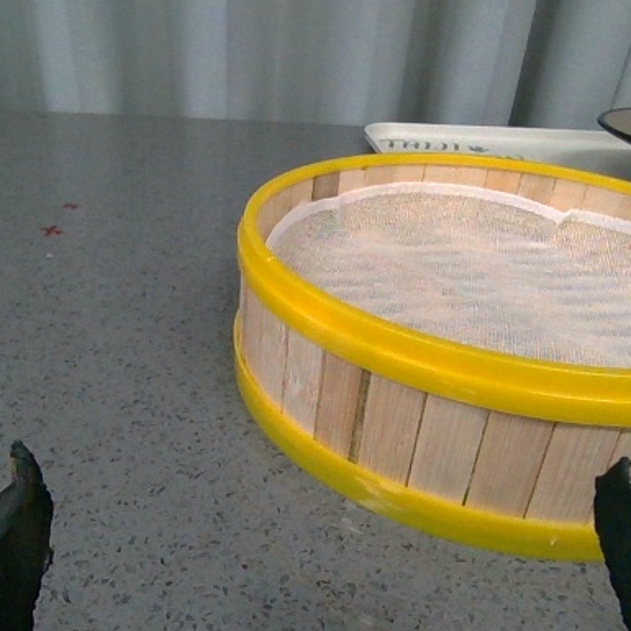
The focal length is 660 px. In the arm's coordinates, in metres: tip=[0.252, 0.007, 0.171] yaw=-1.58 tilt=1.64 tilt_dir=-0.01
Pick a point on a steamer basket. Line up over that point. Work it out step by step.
Steamer basket: at (476, 446)
Spot straight below the gripper: below the image
Offset right in the image ≈ 0.055 m
Offset up in the image ≈ 0.075 m
Image right, in the arm's axes = (cos(yaw), sin(yaw)) = (cos(-1.58), sin(-1.58)) = (-0.009, -1.000)
Image up, in the arm's axes = (-sin(yaw), cos(yaw)) = (1.000, -0.009)
Move = offset right × image right + offset up × image up = 0.055 × (-0.009, -1.000) + 0.075 × (1.000, -0.009) = (0.075, -0.056) m
Goal = tip + move = (0.252, 0.007) + (0.075, -0.056) = (0.327, -0.049) m
Distance to move = √(0.075² + (-0.056)²) = 0.094 m
Already lined up (within 0.02 m)? 0.094 ≥ 0.02, so no
